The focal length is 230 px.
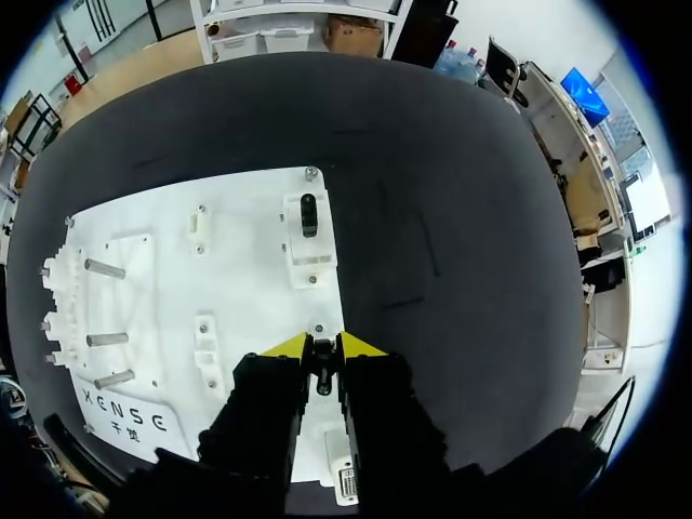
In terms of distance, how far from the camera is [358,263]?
6.38 inches

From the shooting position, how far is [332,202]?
17.1 cm

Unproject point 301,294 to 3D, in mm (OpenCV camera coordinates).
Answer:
(-21, 26, 144)

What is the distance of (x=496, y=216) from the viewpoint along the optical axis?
0.645 feet

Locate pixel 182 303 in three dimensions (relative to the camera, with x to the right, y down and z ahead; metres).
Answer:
(-0.105, 0.035, 0.131)

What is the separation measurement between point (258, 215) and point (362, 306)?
9.7 cm

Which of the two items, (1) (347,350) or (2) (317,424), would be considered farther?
(2) (317,424)

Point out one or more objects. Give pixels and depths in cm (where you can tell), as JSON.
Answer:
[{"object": "black connector", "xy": [310, 212], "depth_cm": 11.1}, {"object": "small dark plug", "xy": [321, 362], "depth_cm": 10.0}, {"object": "white block", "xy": [305, 261], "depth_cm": 13.1}, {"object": "grey multi-pin connector", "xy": [346, 478]}]

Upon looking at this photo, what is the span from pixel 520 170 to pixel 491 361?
0.859 ft

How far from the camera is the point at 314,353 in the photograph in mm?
101

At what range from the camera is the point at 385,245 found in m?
0.168

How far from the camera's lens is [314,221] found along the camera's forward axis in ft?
0.380

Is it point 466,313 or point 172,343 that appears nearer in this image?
point 172,343

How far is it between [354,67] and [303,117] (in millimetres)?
133

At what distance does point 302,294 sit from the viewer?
0.144 m

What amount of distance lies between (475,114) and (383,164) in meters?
0.217

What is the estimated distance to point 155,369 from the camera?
0.368ft

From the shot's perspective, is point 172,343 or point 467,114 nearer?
point 172,343
